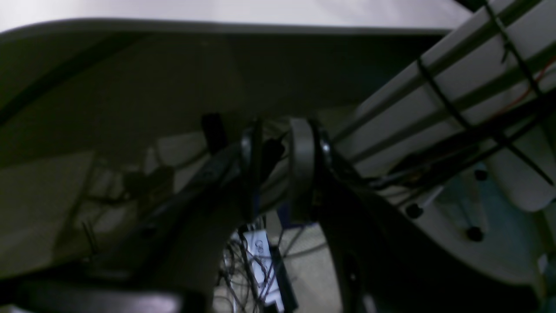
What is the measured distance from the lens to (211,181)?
0.079 m

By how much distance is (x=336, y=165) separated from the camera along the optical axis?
8.6 centimetres

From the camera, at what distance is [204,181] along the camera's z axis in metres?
0.079

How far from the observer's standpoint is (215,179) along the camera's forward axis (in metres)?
0.080

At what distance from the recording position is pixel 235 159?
0.091m
